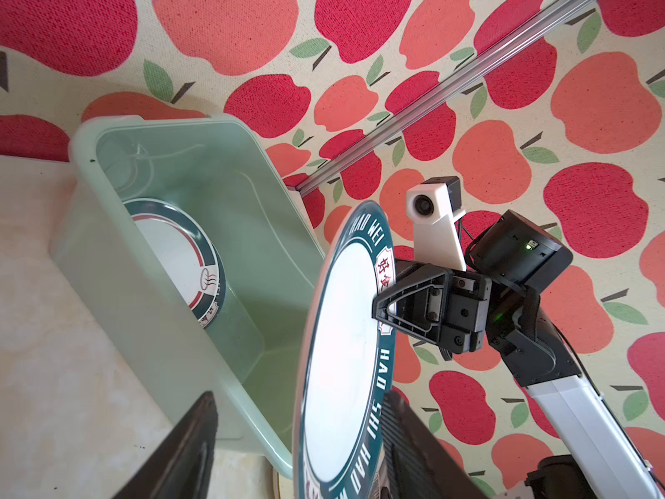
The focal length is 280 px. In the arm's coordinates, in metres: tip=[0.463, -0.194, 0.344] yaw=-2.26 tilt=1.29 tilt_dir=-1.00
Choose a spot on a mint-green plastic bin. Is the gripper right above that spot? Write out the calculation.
Mint-green plastic bin: at (194, 163)
Going straight down, the gripper lands at: (45, 461)
Offset right in the picture ≈ 0.000 m
Offset up in the picture ≈ 0.328 m
Picture right, in the arm's axes = (cos(yaw), sin(yaw)) = (cos(-2.26), sin(-2.26)) = (-0.636, -0.772)
Picture up, in the arm's axes = (-sin(yaw), cos(yaw)) = (0.772, -0.636)
Move = offset right × picture right + offset up × picture up = 0.000 × (-0.636, -0.772) + 0.328 × (0.772, -0.636) = (0.253, -0.209) m
Target = tip + move = (0.463, -0.194) + (0.253, -0.209) = (0.716, -0.403) m
Length of the move = √(0.253² + (-0.209)²) = 0.328 m
Lined up (within 0.02 m)? 0.328 ≥ 0.02, so no
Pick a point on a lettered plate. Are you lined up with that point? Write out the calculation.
Lettered plate: at (183, 248)
Going straight down, the gripper lands at: (45, 461)
Offset right in the picture ≈ 0.048 m
Offset up in the picture ≈ 0.248 m
Picture right, in the arm's axes = (cos(yaw), sin(yaw)) = (cos(-2.26), sin(-2.26)) = (-0.636, -0.772)
Picture up, in the arm's axes = (-sin(yaw), cos(yaw)) = (0.772, -0.636)
Move = offset right × picture right + offset up × picture up = 0.048 × (-0.636, -0.772) + 0.248 × (0.772, -0.636) = (0.161, -0.195) m
Target = tip + move = (0.463, -0.194) + (0.161, -0.195) = (0.624, -0.389) m
Length of the move = √(0.161² + (-0.195)²) = 0.253 m
Lined up (within 0.02 m)? 0.253 ≥ 0.02, so no
